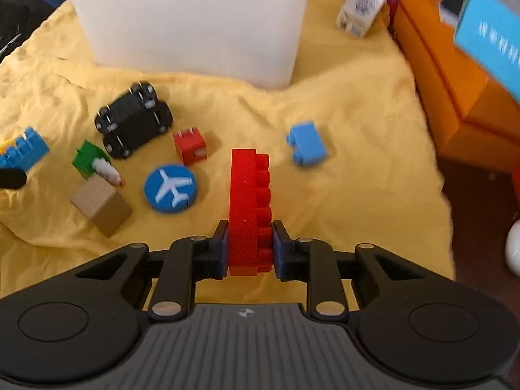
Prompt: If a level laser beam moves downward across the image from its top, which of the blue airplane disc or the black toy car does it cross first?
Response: The black toy car

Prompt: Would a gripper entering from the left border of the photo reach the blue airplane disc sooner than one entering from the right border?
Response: Yes

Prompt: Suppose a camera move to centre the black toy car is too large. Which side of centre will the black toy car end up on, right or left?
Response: Right

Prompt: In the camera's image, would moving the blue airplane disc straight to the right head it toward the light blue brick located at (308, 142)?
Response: Yes

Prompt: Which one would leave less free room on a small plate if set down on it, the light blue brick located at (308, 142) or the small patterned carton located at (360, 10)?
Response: The small patterned carton

